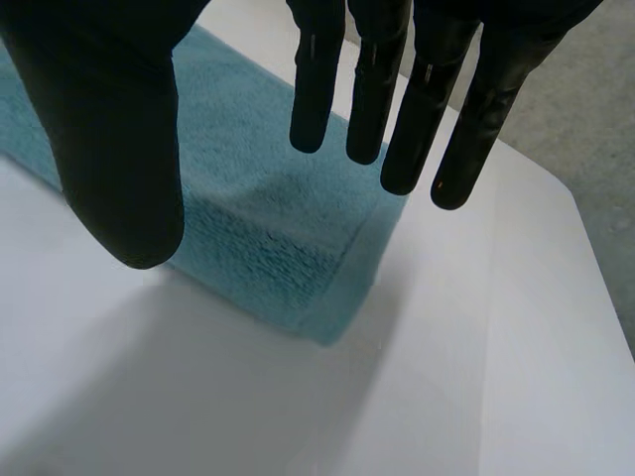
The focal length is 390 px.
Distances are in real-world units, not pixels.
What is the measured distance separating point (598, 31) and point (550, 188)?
0.701ft

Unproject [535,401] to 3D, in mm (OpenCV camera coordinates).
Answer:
(119, 89, 207)

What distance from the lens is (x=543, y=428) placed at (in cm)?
19.6

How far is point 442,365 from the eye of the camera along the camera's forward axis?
7.48 inches

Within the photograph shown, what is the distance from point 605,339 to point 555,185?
318mm

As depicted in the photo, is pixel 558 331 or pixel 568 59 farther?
pixel 568 59

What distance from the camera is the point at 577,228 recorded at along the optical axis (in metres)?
0.46

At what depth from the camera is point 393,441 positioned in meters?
0.15

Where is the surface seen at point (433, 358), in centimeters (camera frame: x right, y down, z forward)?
(5.8, 6.0, 19.0)

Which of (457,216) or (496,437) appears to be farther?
(457,216)

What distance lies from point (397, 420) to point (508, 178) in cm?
40.1

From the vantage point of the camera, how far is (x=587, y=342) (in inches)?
10.99

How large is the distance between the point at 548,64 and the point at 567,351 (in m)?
0.46

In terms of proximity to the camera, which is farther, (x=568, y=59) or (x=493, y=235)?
(x=568, y=59)

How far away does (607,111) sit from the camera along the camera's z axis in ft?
1.78

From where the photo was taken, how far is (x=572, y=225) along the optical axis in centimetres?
45.7

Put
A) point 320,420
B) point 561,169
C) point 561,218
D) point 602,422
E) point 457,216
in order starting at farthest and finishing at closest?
point 561,169 > point 561,218 > point 457,216 > point 602,422 > point 320,420

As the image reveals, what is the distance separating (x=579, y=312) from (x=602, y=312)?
0.04 m

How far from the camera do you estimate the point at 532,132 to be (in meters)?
0.59

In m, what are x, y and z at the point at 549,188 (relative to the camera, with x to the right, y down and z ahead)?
(0.315, -0.061, 0.520)

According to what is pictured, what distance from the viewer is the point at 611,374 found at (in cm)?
26.5

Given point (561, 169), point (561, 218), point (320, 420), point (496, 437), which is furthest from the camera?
point (561, 169)

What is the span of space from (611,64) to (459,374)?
1.802 ft
